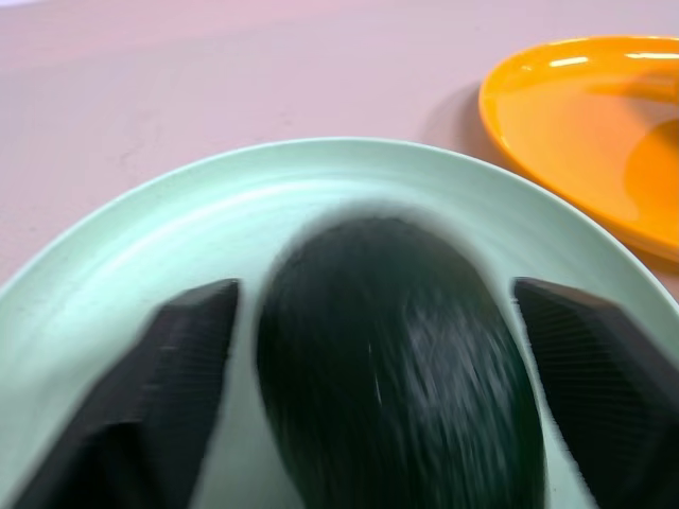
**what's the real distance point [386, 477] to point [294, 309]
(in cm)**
3.4 cm.

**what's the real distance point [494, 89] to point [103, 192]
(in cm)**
20.3 cm.

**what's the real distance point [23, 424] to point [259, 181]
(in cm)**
10.9 cm.

